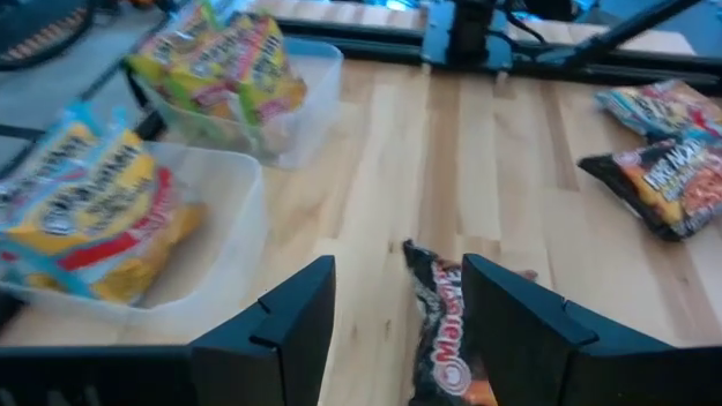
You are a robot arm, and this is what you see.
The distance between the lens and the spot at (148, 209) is 30.1 centimeters.
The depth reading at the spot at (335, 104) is 49.6 centimeters.
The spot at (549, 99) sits 51.1 centimeters from the camera.
